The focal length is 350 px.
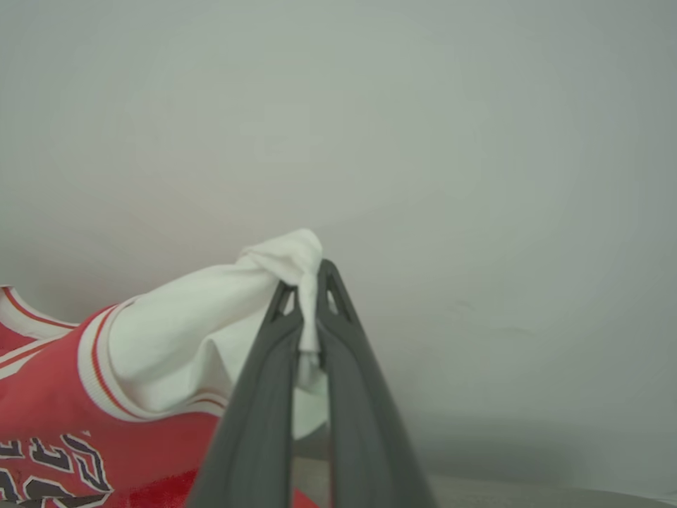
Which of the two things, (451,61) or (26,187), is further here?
(26,187)

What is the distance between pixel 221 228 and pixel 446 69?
20.9cm

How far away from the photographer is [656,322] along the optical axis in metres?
0.350

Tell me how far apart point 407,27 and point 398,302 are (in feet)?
0.741

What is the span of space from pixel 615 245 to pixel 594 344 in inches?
4.86

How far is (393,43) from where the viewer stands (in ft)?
0.717

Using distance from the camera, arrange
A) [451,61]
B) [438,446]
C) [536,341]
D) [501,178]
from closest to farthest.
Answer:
[451,61] < [501,178] < [536,341] < [438,446]

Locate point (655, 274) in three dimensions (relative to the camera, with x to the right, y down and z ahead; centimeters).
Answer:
(27.9, 1.8, 31.7)

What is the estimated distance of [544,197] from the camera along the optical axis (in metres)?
0.278

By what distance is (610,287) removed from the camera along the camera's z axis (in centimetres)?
32.6

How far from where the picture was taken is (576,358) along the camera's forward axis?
1.241 feet

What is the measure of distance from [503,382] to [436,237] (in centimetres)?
21.5

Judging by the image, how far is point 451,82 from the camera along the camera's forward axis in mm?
231

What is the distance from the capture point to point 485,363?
0.386 m

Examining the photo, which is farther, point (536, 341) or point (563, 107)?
point (536, 341)

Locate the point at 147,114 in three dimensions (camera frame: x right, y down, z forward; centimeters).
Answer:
(-14.2, -10.4, 24.1)

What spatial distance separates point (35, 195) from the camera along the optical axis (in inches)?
10.89

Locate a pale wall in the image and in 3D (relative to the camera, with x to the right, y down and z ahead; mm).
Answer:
(492,141), at (109, -81, 253)
